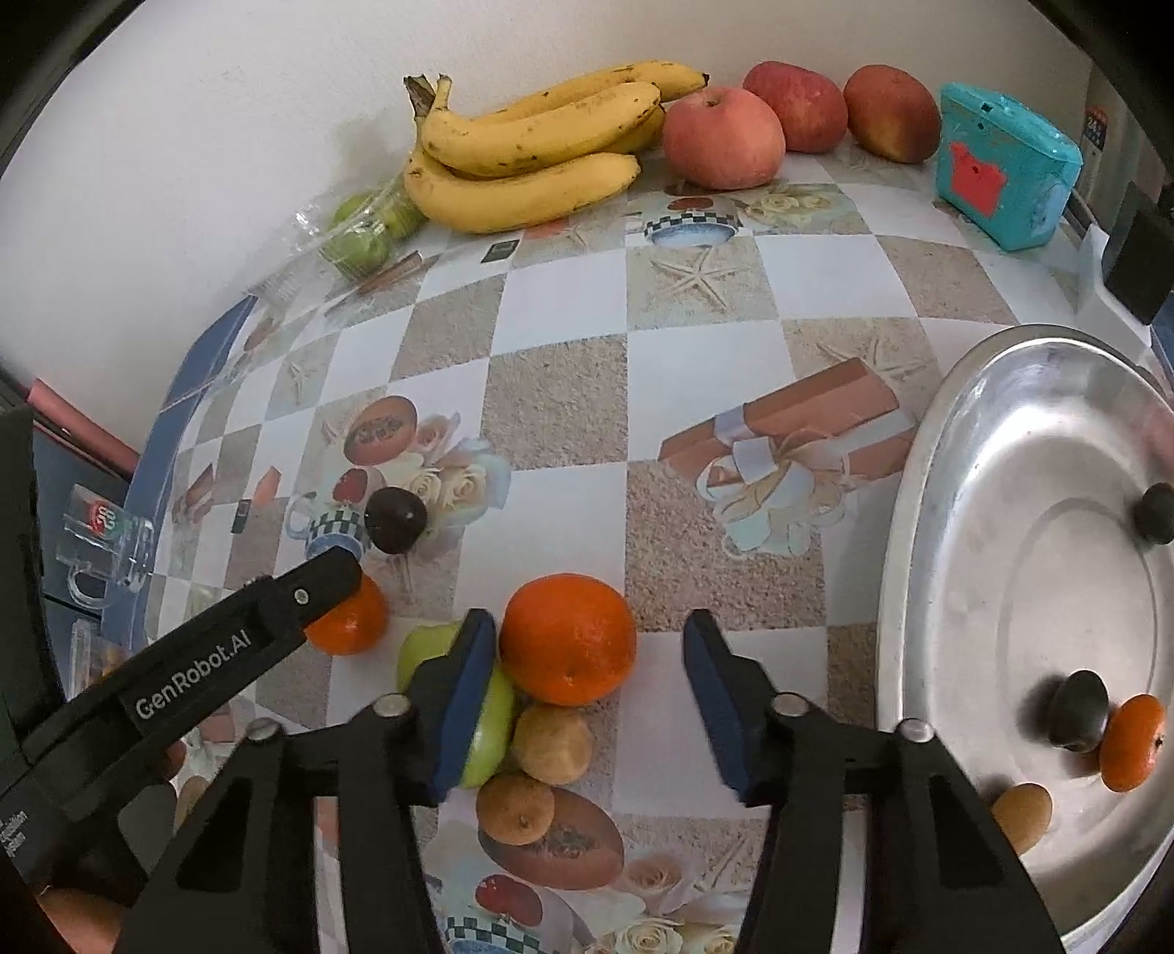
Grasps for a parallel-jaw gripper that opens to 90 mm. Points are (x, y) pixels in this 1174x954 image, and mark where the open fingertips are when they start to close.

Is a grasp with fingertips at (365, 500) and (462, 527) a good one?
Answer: Yes

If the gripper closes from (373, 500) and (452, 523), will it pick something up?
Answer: Yes

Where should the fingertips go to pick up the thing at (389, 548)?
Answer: [[359, 498], [467, 544]]

